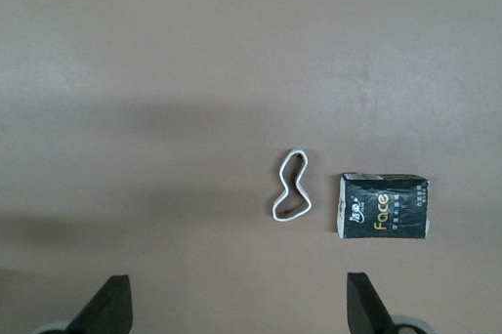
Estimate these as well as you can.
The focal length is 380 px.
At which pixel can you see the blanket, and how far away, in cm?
I can't find the blanket in this picture.
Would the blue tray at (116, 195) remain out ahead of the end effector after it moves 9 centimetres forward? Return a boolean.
There isn't a blue tray in this view.
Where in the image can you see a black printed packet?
(384, 205)
